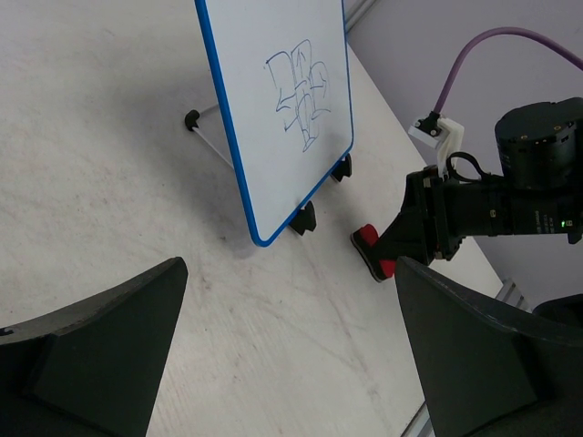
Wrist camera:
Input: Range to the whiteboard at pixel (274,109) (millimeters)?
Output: 315 mm from the camera.
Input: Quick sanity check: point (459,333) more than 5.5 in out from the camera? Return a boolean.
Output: False
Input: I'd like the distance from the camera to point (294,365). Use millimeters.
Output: The depth is 308 mm.
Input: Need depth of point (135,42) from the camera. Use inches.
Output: Maybe 15.0 in.
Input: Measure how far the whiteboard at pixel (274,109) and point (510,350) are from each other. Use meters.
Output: It's about 0.282 m.
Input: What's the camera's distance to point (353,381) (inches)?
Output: About 13.5 in from the camera.
